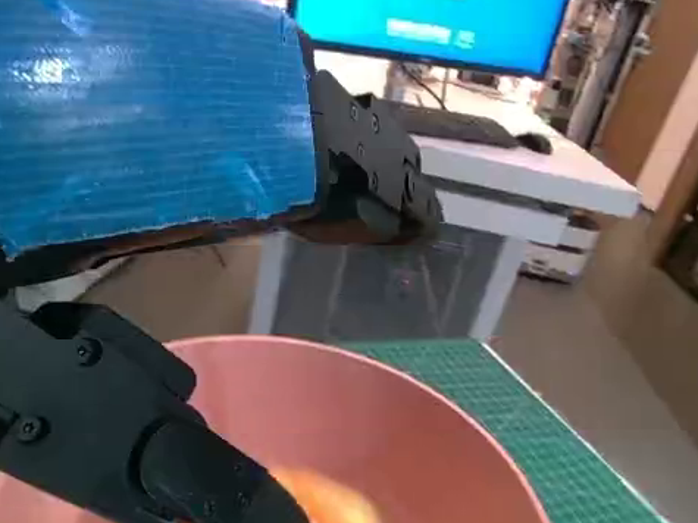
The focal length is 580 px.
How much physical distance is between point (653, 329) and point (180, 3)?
2.709 meters

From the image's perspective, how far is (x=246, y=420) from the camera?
28.3 cm

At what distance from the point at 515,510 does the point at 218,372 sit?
144 millimetres

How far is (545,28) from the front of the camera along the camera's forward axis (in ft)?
4.074

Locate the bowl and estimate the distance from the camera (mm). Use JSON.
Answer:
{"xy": [468, 456], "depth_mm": 267}

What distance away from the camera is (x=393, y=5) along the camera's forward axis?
3.666 ft

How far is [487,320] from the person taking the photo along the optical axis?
57.97 inches

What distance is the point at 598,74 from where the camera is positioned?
8.508ft

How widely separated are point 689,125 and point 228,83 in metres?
3.916

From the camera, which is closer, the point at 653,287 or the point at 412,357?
the point at 412,357

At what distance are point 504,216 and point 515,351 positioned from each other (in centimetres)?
101.6

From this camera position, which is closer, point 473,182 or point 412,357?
point 412,357

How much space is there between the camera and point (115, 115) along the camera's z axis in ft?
0.200

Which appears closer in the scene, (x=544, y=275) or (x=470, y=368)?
(x=470, y=368)

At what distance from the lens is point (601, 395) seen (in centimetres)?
189.8

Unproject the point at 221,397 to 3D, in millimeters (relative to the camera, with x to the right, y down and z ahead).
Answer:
(-62, 66, 274)

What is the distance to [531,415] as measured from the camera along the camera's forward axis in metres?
0.439

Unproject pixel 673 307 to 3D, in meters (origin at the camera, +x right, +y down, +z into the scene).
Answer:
(1.480, 0.214, 2.687)
